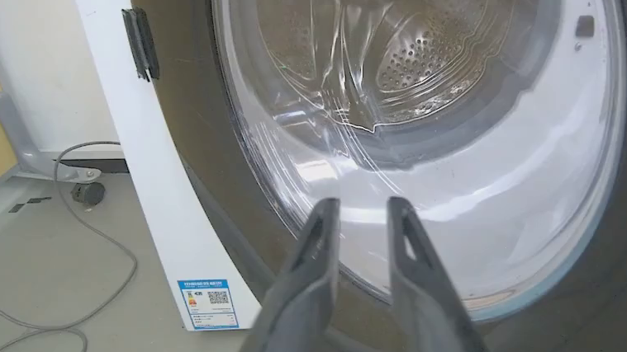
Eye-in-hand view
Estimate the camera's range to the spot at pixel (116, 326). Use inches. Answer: about 28.1 in
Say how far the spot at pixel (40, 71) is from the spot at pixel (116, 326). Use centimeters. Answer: about 63.4 cm
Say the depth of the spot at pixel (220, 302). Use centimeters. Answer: about 61.2 cm
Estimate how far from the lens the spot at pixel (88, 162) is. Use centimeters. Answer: about 109.4 cm
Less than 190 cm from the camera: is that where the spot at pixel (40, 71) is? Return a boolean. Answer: true
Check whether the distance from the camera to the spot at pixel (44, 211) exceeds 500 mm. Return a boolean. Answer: true
